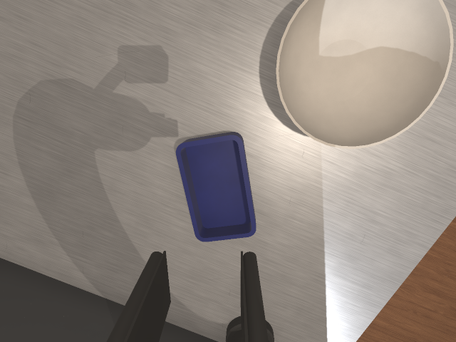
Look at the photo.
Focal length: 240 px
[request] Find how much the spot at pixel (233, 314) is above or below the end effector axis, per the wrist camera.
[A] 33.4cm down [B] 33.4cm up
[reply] A
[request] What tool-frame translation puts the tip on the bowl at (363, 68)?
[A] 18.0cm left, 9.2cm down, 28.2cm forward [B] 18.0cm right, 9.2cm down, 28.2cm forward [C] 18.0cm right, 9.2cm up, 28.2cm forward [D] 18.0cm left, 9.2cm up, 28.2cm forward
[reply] C
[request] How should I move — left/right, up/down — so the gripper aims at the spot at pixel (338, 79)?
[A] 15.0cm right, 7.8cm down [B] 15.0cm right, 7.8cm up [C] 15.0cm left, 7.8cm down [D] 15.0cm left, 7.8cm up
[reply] B
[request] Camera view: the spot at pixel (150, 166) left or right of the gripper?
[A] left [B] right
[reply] A
